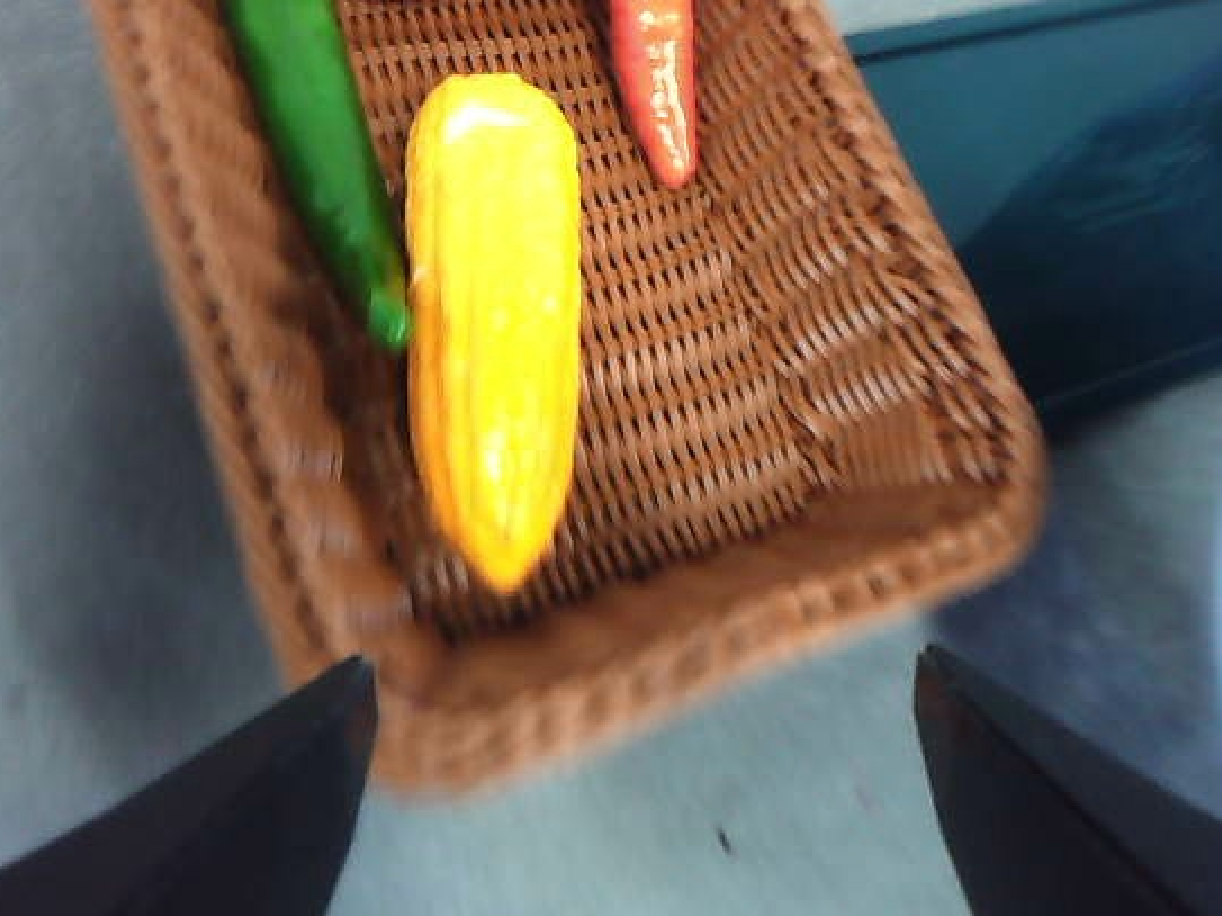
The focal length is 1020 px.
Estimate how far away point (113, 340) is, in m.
0.29
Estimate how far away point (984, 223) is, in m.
0.38
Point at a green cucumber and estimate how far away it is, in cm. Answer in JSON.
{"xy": [313, 106], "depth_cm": 28.7}
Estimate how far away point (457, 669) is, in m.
0.25
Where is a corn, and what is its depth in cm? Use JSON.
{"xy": [493, 320], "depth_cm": 25.8}
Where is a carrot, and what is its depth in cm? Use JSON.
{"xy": [651, 28], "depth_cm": 31.8}
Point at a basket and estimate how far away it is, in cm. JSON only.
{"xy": [903, 379], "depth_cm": 29.3}
